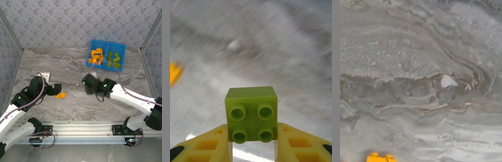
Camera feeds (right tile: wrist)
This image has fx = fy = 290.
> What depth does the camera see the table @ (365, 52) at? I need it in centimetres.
36.6
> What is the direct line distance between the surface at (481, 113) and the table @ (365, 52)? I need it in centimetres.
16.3
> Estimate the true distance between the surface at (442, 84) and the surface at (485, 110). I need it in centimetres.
6.2
